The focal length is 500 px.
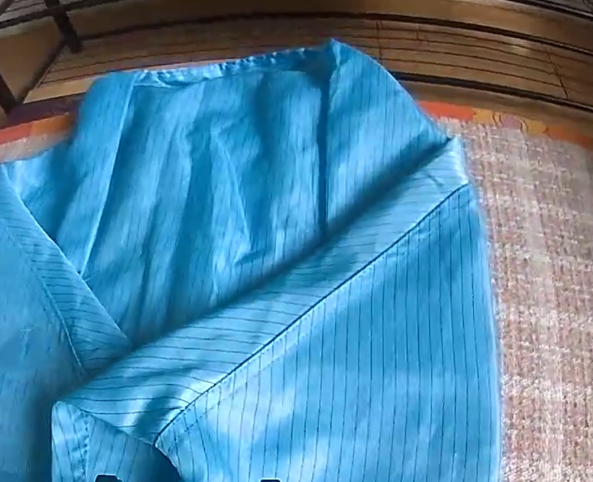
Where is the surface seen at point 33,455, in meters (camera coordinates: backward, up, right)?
(-0.195, -0.099, -0.122)

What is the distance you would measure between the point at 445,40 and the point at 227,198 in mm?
917

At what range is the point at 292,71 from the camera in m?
0.343

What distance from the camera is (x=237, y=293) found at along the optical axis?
24.2 cm

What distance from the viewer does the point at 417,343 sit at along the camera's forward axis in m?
0.225

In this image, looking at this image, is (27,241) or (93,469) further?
(27,241)

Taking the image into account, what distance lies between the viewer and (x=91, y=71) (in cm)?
101.9

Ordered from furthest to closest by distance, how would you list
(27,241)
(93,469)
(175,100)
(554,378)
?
1. (175,100)
2. (27,241)
3. (554,378)
4. (93,469)

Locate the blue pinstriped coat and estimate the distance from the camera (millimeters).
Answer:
(256,316), 231 millimeters

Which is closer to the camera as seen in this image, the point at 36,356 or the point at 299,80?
the point at 36,356

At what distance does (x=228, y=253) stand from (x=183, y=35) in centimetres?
95.1

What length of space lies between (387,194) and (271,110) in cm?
10.0

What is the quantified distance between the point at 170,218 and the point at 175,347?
0.088 meters

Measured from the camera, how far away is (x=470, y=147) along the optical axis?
0.319m

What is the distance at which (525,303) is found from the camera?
0.802 feet

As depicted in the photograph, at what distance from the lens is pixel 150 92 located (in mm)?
337

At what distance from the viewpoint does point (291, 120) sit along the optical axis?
311mm

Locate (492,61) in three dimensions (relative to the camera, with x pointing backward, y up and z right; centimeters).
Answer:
(-95.6, 39.3, 42.6)
